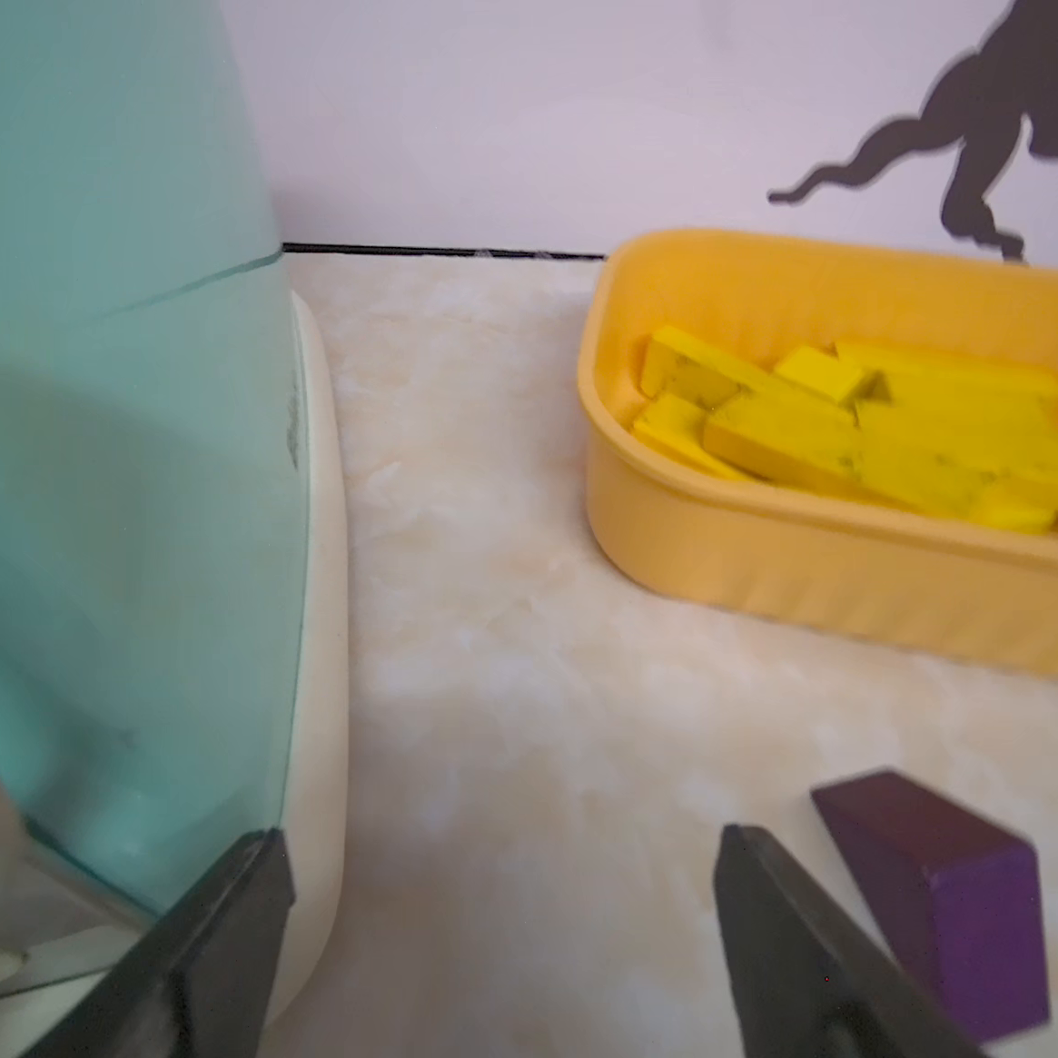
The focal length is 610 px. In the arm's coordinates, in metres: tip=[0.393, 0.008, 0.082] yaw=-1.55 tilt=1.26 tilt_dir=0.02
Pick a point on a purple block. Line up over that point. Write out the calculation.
Purple block: at (946, 875)
Where the gripper would land: (494, 974)
Error right in the image ~ 0.100 m
Error up in the image ~ 0.012 m
Image right, in the arm's axes = (cos(yaw), sin(yaw)) = (cos(-1.55), sin(-1.55)) = (0.021, -1.000)
Image up, in the arm's axes = (-sin(yaw), cos(yaw)) = (1.000, 0.021)
Move = error right * image right + error up * image up = 0.100 * (0.021, -1.000) + 0.012 * (1.000, 0.021) = (0.014, -0.100) m
Target = tip + move = (0.393, 0.008) + (0.014, -0.100) = (0.407, -0.092) m
Length of the move = sqrt(0.014**2 + (-0.100)**2) = 0.101 m
Lined up before moving (within 0.02 m)? 0.101 >= 0.02, so no
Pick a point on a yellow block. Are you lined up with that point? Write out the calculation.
Yellow block: at (819, 372)
Where the gripper would land: (494, 974)
Error right in the image ~ 0.138 m
Error up in the image ~ 0.195 m
Image right, in the arm's axes = (cos(yaw), sin(yaw)) = (cos(-1.55), sin(-1.55)) = (0.021, -1.000)
Image up, in the arm's axes = (-sin(yaw), cos(yaw)) = (1.000, 0.021)
Move = error right * image right + error up * image up = 0.138 * (0.021, -1.000) + 0.195 * (1.000, 0.021) = (0.198, -0.134) m
Target = tip + move = (0.393, 0.008) + (0.198, -0.134) = (0.591, -0.126) m
Length of the move = sqrt(0.198**2 + (-0.134)**2) = 0.239 m
Lined up (within 0.02 m)? 0.239 >= 0.02, so no
